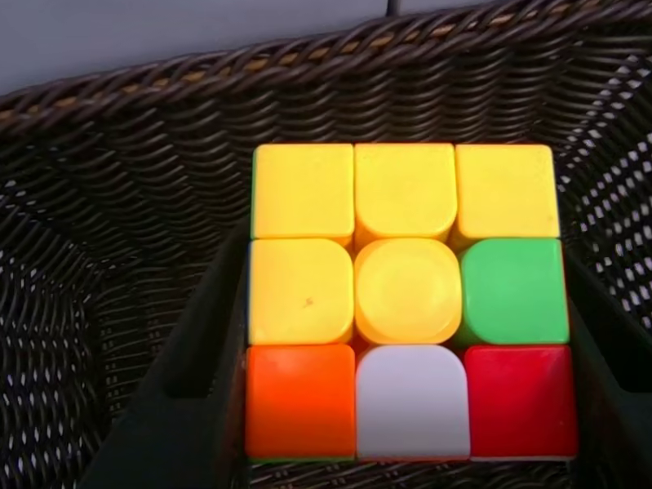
The distance between the lens and the surface at <486, 356> is 9.0 cm.
The surface at <558, 124> is at a depth of 22.9 cm.
Checking the surface at <529, 396> against the surface at <225, 183>, the one with less depth is the surface at <529, 396>.
The estimated depth of the surface at <503, 142> from the camera is 24.4 cm.
Looking through the camera, the surface at <99, 192> is about 20.7 cm away.
